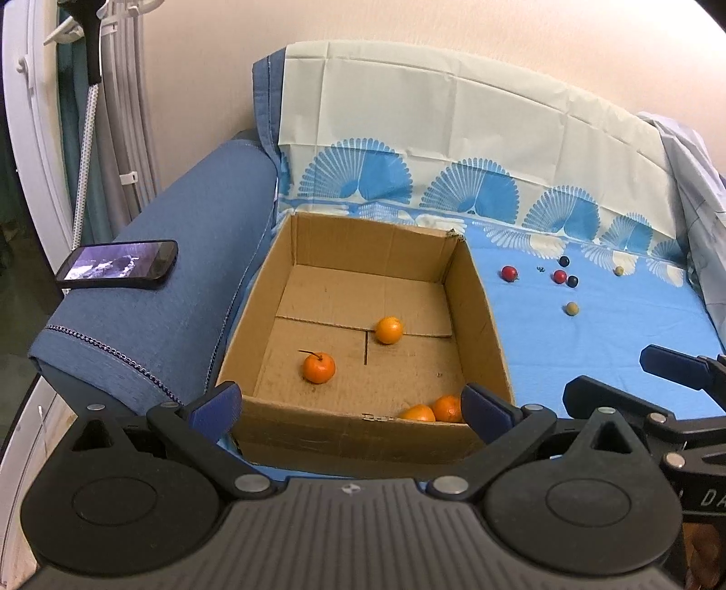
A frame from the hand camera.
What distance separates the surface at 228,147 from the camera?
It's roughly 69.1 cm from the lens.
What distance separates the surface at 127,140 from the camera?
It's roughly 72.4 cm from the lens.
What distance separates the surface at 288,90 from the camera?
It's roughly 65.6 cm from the lens.
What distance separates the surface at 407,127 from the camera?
It's roughly 69.9 cm from the lens.
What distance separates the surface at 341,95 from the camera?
It's roughly 66.2 cm from the lens.
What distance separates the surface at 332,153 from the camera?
It's roughly 72.5 cm from the lens.
